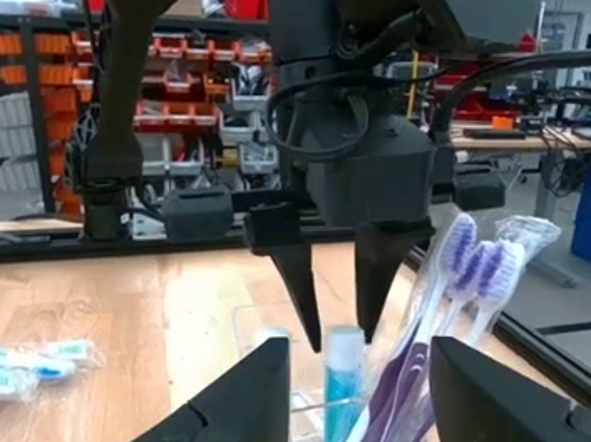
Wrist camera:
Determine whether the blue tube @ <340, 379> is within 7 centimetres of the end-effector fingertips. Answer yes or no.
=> No.
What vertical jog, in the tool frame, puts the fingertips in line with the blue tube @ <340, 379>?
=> Down 10.2 centimetres.
